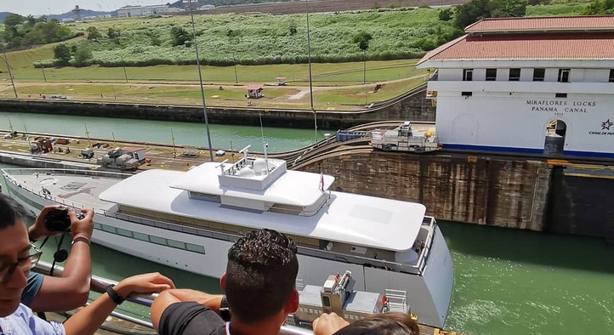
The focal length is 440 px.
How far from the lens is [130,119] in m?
45.9

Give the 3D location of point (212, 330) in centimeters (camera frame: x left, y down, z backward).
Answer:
(51, 88, -238)

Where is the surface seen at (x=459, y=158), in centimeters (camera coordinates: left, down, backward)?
(-700, -41, -2049)

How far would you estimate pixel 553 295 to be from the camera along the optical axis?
1593 centimetres

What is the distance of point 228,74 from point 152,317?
63072 mm

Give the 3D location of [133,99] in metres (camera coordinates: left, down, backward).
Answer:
(19.55, -7.69, -49.59)

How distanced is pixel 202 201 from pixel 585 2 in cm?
7938

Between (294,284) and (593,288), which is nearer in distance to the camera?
(294,284)

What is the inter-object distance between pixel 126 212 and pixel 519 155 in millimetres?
17339

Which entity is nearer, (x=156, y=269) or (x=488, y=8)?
(x=156, y=269)

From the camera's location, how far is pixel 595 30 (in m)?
20.2

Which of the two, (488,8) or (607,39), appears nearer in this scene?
(607,39)

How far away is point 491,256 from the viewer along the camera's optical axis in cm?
1852

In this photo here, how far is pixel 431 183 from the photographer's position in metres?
21.1

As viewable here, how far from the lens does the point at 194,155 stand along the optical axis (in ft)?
92.6

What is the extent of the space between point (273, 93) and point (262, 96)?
1357 millimetres

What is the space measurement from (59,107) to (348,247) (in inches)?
1832

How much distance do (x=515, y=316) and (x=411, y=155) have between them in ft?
28.5

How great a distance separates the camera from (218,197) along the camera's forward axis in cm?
1631

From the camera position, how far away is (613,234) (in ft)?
61.6

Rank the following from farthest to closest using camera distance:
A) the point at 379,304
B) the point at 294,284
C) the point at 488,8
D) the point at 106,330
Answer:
the point at 488,8, the point at 379,304, the point at 106,330, the point at 294,284

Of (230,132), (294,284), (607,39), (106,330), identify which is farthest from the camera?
(230,132)

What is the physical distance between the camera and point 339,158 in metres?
22.2
